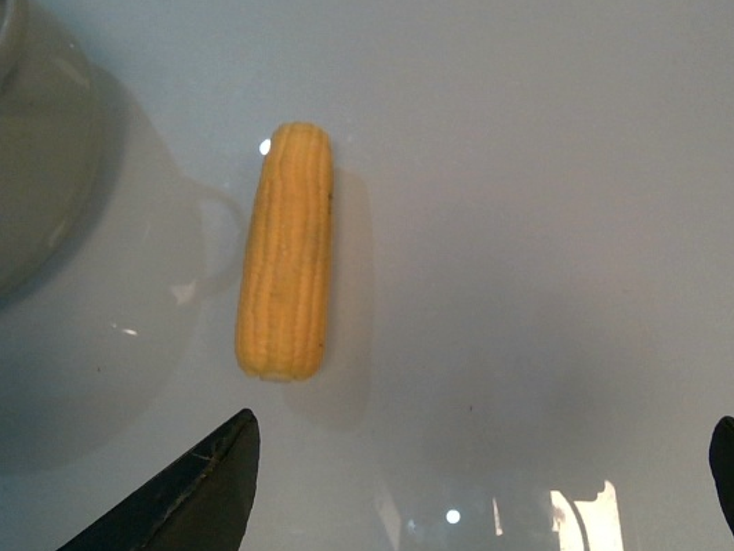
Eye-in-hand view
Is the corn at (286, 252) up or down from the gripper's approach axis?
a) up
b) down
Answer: b
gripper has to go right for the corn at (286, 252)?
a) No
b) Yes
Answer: a
